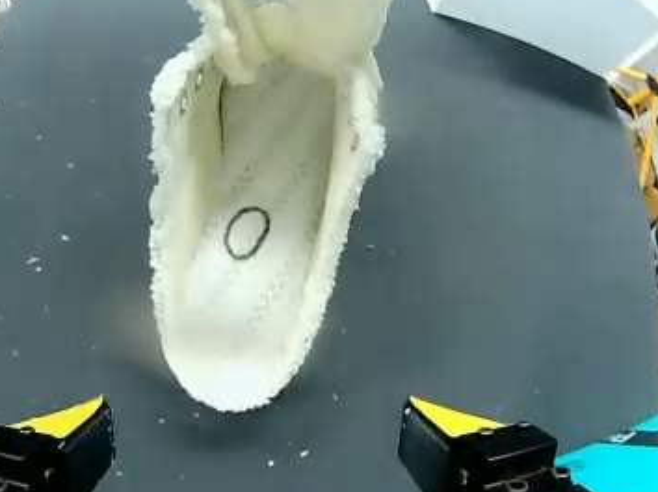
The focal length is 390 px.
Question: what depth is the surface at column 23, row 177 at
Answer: 19.3 centimeters

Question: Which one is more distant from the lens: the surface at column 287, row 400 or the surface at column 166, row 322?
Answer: The surface at column 287, row 400

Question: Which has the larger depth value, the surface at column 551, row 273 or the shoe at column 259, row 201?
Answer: The surface at column 551, row 273

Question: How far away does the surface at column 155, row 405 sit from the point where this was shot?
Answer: 18.3 centimeters

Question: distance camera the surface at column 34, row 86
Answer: 21.0 centimeters

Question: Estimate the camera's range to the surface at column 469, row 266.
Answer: 25.7 centimeters

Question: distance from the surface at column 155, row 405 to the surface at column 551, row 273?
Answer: 29.5 centimeters

